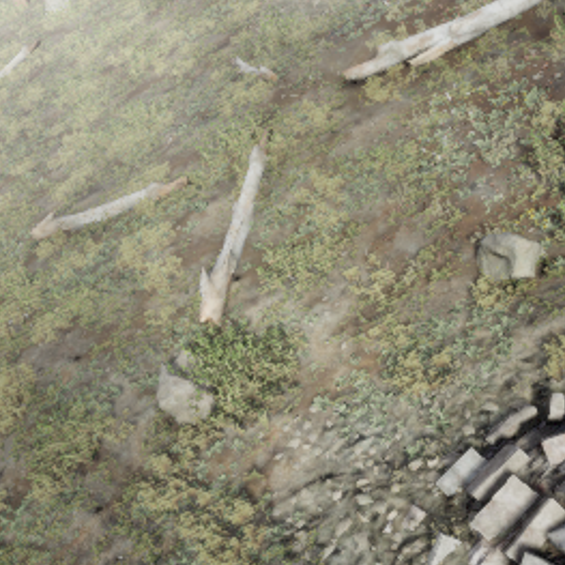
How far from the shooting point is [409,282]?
34.8 feet

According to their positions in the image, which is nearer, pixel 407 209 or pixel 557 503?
pixel 557 503

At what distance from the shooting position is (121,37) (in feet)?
82.2

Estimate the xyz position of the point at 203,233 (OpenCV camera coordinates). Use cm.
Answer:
(-147, -85, 1371)

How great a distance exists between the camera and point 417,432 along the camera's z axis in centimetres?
862

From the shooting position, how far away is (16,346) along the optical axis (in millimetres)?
13405

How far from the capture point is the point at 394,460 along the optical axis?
8.39 m

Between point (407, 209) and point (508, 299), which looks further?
point (407, 209)

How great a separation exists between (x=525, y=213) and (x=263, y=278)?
447 centimetres

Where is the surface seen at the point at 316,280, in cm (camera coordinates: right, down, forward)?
(62, 4, 1161)

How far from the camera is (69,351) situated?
41.9 ft

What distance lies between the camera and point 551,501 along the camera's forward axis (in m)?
6.30

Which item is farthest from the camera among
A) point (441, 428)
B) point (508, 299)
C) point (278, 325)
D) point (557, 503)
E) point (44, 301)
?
point (44, 301)

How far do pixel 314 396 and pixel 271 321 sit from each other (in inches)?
71.8

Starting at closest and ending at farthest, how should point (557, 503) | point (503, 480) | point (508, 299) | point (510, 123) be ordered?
point (557, 503) → point (503, 480) → point (508, 299) → point (510, 123)

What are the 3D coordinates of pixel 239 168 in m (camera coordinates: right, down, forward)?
(-0.79, -2.16, 14.34)

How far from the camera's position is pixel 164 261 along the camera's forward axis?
13.5 m

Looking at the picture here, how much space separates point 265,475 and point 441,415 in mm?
2560

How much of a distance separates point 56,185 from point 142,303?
6.58 m

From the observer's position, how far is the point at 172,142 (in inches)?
673

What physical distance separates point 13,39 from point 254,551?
26.8 m

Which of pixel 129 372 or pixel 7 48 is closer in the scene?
pixel 129 372

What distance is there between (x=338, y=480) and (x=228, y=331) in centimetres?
313
